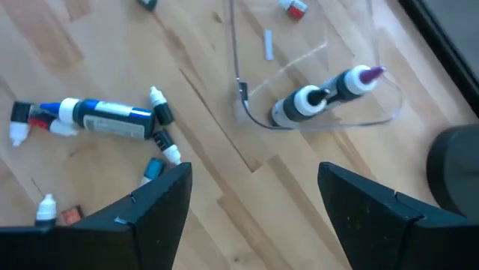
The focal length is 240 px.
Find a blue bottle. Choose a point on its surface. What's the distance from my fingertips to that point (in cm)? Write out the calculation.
Where the fingertips would meet: pixel (262, 176), depth ≈ 10.9 cm
Blue bottle: pixel (102, 116), depth ≈ 26.1 cm
Ahead = object depth − fingertip depth = 26.1 − 10.9 = 15.2 cm
Right of the fingertips ≈ -15.8 cm
Down from the fingertips ≈ -3.8 cm
Straight-line distance = √(ahead² + right² + down²) = √(15.2² + (-15.8)² + (-3.8)²) = 22.3 cm
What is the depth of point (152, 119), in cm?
27.5
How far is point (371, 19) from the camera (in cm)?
38.0
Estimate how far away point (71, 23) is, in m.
0.299
